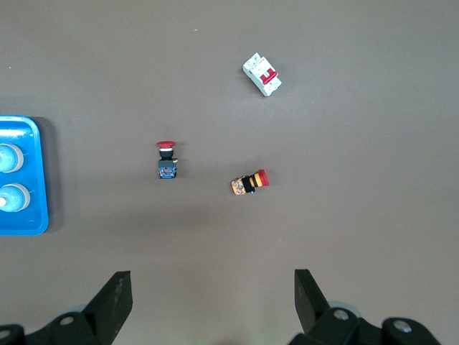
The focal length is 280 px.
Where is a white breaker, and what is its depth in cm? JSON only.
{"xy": [257, 67], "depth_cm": 52.3}
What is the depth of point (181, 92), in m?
0.592
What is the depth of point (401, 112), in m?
0.594
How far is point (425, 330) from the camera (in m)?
0.094
